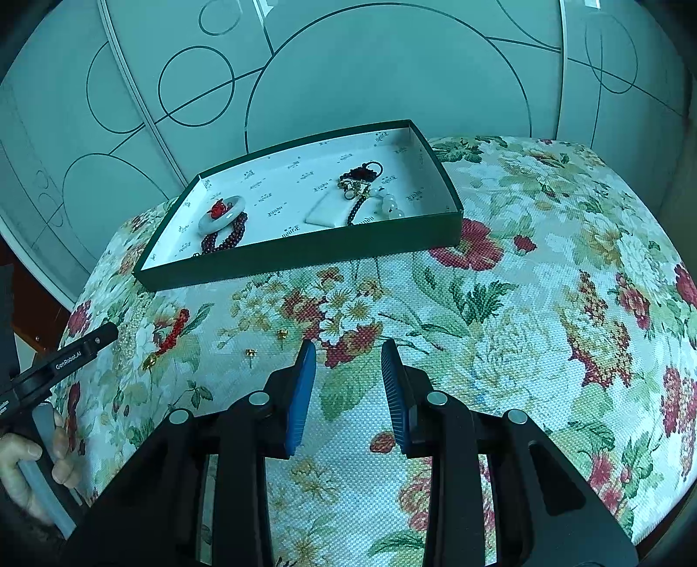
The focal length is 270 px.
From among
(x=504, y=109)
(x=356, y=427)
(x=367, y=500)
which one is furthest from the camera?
(x=504, y=109)

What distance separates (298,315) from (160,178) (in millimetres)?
482

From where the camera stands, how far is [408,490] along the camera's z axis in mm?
107

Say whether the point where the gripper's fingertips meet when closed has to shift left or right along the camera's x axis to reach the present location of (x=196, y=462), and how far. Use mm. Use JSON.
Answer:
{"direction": "left", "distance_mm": 45}

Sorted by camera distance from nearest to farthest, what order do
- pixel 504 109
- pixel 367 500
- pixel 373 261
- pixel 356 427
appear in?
pixel 367 500
pixel 356 427
pixel 373 261
pixel 504 109

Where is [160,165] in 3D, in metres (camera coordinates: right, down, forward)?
(-0.373, -0.229, 0.400)

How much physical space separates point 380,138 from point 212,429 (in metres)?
0.360

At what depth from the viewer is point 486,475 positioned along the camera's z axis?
0.101 metres

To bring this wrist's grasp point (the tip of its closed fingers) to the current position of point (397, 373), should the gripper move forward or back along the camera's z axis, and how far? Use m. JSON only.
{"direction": "back", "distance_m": 0.035}

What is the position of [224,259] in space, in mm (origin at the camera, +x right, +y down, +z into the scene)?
(-105, -18, 210)

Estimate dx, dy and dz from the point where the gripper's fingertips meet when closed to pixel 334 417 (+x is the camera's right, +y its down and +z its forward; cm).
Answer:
(-1.0, 4.2, 1.2)

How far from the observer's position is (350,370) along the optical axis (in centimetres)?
15.8

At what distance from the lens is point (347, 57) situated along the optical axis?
0.279 m

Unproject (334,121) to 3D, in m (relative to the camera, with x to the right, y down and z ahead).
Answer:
(-0.022, -0.246, 0.361)

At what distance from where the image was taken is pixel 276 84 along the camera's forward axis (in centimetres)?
31.0

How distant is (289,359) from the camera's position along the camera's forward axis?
171 mm

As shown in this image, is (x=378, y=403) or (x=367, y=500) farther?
(x=378, y=403)

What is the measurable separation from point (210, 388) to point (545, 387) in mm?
225

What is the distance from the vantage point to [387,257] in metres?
0.209

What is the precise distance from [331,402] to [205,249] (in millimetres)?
212

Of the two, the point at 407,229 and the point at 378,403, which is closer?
the point at 378,403

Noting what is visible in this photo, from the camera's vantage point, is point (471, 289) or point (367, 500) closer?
point (367, 500)

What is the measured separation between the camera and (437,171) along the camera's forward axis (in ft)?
0.750

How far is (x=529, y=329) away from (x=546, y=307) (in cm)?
2.5

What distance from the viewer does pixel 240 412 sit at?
0.070 m

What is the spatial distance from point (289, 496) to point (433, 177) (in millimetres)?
284

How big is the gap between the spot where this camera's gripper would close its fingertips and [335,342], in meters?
0.045
